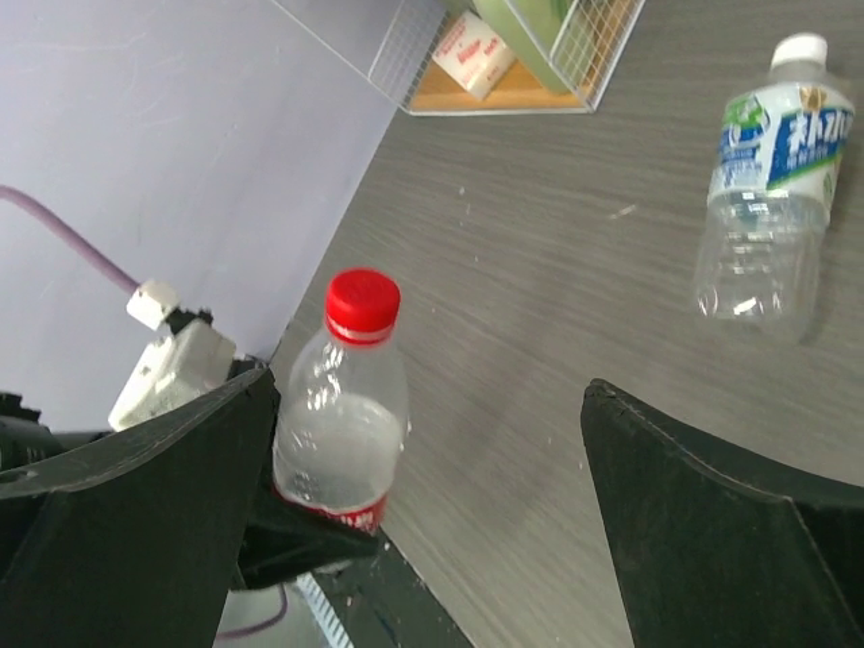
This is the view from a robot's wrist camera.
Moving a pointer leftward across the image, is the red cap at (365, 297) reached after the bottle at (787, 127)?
Yes.
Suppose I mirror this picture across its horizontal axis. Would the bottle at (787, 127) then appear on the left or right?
Right.
